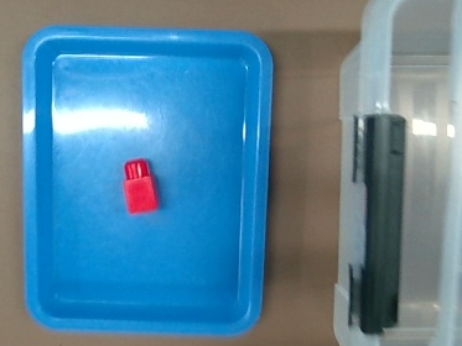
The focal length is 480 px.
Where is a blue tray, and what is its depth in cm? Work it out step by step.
Location: (176, 99)
Opposite edges: (139, 332), (148, 30)
Size in the image = sqrt((148 - 139)^2 + (332 - 30)^2) = 302 px
Actual size ≈ 33.2 cm
Distance from the camera = focal length * actual size / size in the image = 480 * 33.2 / 302 = 52.8 cm
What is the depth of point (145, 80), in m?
0.531
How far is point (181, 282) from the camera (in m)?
0.565
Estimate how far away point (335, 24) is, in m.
0.526
